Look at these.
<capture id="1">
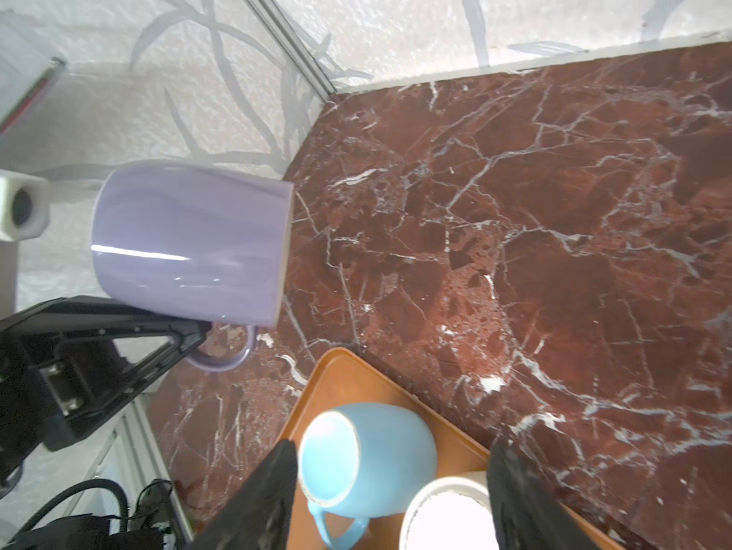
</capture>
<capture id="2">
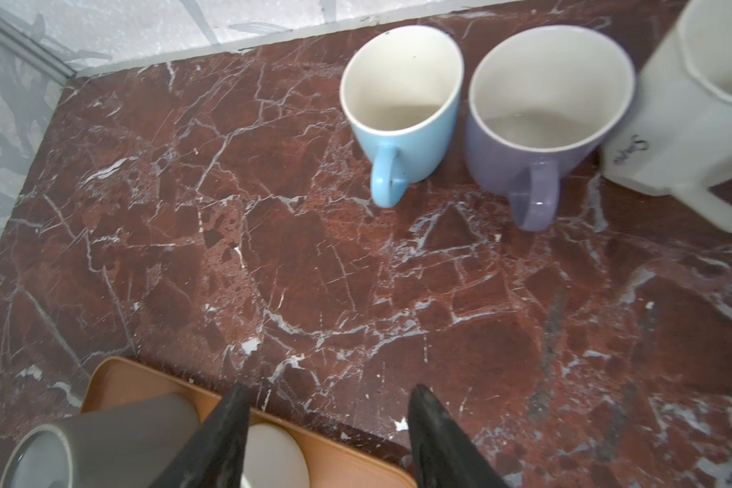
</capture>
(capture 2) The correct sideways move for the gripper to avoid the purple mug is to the left.
